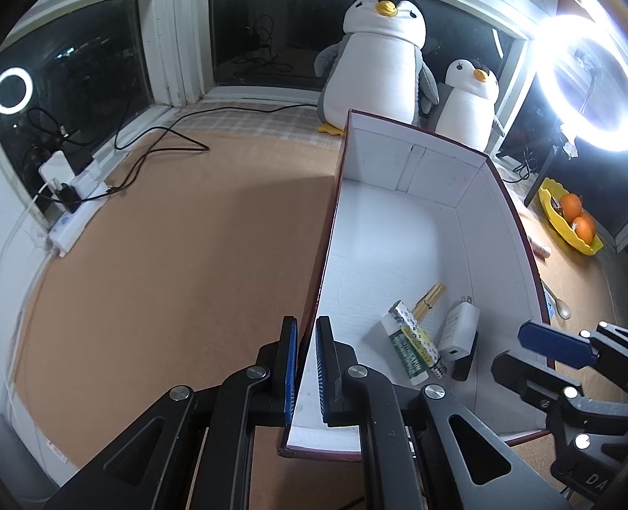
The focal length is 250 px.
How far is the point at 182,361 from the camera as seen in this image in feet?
0.598

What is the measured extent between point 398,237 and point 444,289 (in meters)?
0.081

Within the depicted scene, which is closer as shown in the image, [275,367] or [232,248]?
[275,367]

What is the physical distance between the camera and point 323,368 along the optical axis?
82mm

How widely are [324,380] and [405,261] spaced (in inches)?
8.34

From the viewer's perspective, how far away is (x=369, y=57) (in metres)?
0.285

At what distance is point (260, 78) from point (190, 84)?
0.540 feet

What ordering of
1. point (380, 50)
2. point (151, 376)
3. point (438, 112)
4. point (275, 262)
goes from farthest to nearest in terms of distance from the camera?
1. point (438, 112)
2. point (380, 50)
3. point (275, 262)
4. point (151, 376)

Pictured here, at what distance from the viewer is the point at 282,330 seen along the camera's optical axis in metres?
0.105

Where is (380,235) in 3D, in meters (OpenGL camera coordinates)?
(0.075, 0.022, -0.276)

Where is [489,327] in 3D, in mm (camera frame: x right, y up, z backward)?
(178, -72, -199)

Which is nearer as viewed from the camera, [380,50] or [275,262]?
[275,262]

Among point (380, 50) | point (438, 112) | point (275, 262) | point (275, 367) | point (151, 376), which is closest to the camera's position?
point (275, 367)

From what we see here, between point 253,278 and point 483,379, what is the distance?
253mm

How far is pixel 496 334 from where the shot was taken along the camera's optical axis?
184 millimetres

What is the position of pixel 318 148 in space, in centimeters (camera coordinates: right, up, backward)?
(0.8, 16.8, -36.8)

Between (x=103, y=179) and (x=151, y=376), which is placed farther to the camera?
(x=103, y=179)

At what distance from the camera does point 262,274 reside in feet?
0.781

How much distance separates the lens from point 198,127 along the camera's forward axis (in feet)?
1.291

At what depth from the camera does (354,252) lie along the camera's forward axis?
0.260 metres

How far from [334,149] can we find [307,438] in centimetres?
37.7

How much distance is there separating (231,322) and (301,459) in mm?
136

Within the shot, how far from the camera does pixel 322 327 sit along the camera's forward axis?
0.347ft
